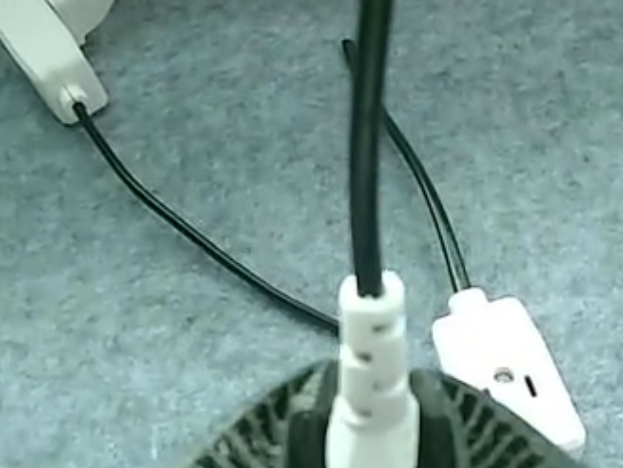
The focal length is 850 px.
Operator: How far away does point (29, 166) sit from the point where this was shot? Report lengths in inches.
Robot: 13 in
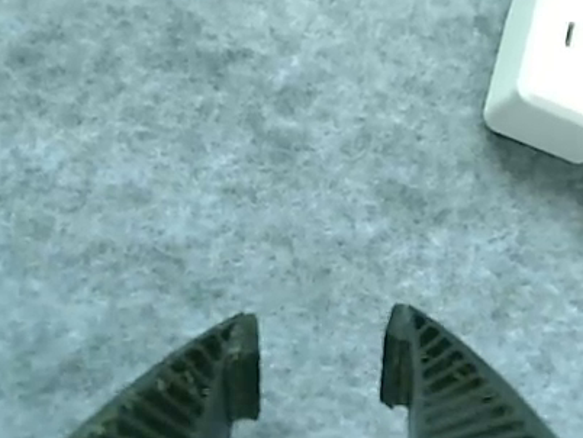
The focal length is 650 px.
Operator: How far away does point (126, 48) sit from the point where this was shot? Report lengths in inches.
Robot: 6 in
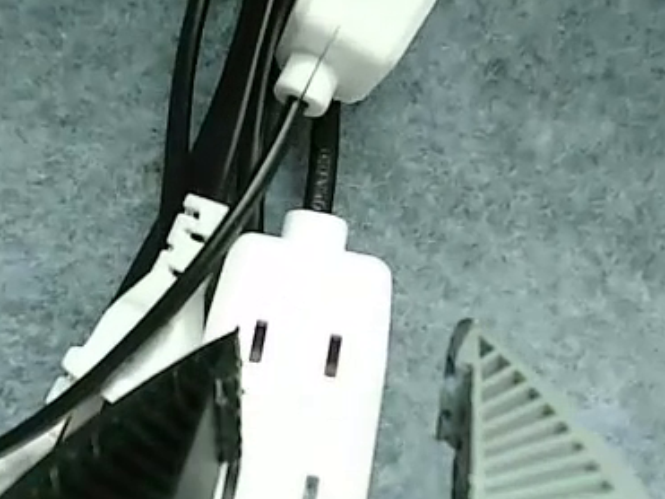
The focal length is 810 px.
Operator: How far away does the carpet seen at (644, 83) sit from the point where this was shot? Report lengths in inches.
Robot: 6 in
